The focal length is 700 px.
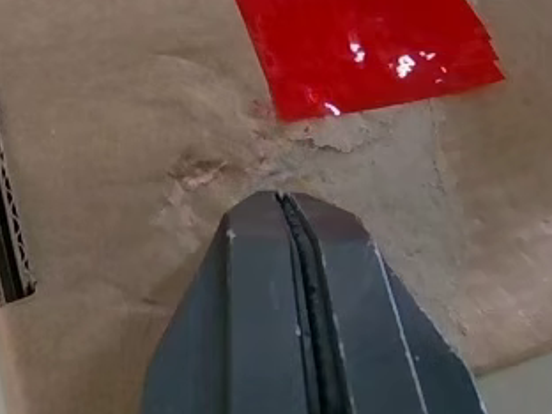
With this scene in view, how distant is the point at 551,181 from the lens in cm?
13.1

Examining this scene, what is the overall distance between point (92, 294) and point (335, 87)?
0.058 m

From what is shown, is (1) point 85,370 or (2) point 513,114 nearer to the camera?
(1) point 85,370

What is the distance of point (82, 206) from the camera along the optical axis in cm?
10.1

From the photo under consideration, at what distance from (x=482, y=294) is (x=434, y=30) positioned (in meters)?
0.056

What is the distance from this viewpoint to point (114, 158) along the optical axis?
10.6 centimetres

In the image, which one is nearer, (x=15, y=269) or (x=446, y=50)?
(x=15, y=269)

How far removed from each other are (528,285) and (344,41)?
55 millimetres

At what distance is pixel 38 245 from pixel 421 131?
0.070 m

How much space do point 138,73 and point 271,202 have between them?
0.032 metres

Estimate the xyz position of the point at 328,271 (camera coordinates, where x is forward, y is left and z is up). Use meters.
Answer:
(0.085, -0.006, -0.008)

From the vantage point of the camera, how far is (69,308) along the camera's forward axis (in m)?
0.095

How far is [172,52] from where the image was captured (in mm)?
118

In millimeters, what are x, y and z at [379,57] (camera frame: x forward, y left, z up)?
(133, -20, 29)

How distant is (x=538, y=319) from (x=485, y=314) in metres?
0.010

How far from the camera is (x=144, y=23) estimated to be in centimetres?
11.8

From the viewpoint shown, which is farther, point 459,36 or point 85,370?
point 459,36

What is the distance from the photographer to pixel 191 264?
0.103 metres

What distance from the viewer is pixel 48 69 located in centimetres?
10.9

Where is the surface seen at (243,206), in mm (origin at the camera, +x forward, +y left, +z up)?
(101, 5, 0)

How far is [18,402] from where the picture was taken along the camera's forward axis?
0.090m
